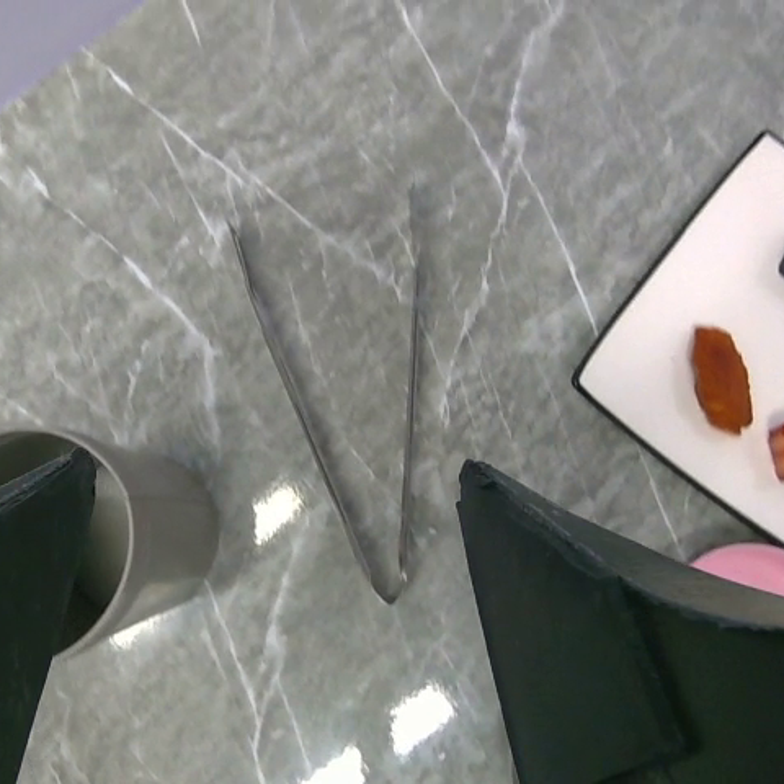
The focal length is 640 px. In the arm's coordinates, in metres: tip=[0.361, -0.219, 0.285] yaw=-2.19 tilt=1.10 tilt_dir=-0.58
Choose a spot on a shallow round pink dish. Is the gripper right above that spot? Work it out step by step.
Shallow round pink dish: pixel (765, 567)
Going straight down, the gripper lands at: (329, 514)
Error right in the picture ≈ 0.257 m
Error up in the picture ≈ -0.030 m
Picture right, in the arm's axes = (cos(yaw), sin(yaw)) = (cos(-2.19), sin(-2.19)) = (-0.580, -0.814)
Picture up, in the arm's axes = (-sin(yaw), cos(yaw)) = (0.814, -0.580)
Move = error right × picture right + error up × picture up = 0.257 × (-0.580, -0.814) + (-0.030) × (0.814, -0.580) = (-0.173, -0.192) m
Goal = tip + move = (0.361, -0.219) + (-0.173, -0.192) = (0.188, -0.411) m
Length of the move = √((-0.173)² + (-0.192)²) = 0.258 m
Lined up (within 0.02 m)? 0.258 ≥ 0.02, so no
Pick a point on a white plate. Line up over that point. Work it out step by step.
White plate: pixel (717, 278)
Going straight down, the gripper lands at: (329, 514)
Error right in the picture ≈ 0.248 m
Error up in the picture ≈ 0.148 m
Picture right, in the arm's axes = (cos(yaw), sin(yaw)) = (cos(-2.19), sin(-2.19)) = (-0.580, -0.814)
Picture up, in the arm's axes = (-sin(yaw), cos(yaw)) = (0.814, -0.580)
Move = error right × picture right + error up × picture up = 0.248 × (-0.580, -0.814) + 0.148 × (0.814, -0.580) = (-0.023, -0.288) m
Goal = tip + move = (0.361, -0.219) + (-0.023, -0.288) = (0.338, -0.507) m
Length of the move = √((-0.023)² + (-0.288)²) = 0.289 m
Lined up to begin with (within 0.02 m)? 0.289 ≥ 0.02, so no
